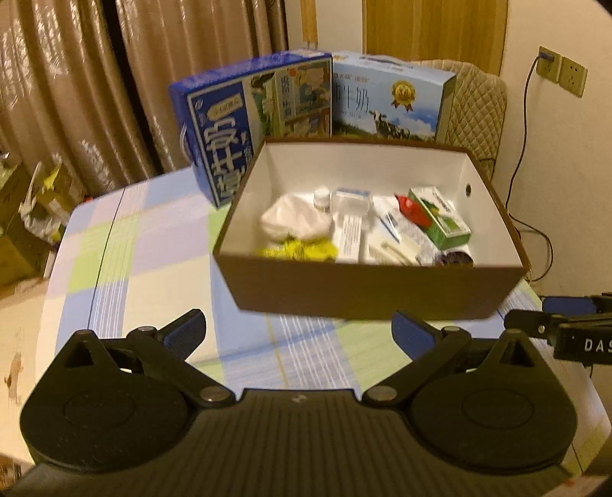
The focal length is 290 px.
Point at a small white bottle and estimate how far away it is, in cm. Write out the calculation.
Location: (321, 194)
Edge pixels: (321, 212), (323, 186)
Apparent size = √((323 − 321)² + (212 − 186)²) = 26 px
Physical size ≈ 4.0 cm
Distance from the camera = focal length × physical size / apparent size = 290 × 4.0 / 26 = 44.6 cm
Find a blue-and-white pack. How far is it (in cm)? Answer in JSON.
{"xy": [226, 109], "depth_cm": 39.1}
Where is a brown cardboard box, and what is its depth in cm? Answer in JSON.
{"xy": [285, 166], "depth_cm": 46.9}
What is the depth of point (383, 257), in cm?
38.0
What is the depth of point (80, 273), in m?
0.414
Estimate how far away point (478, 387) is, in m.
0.053
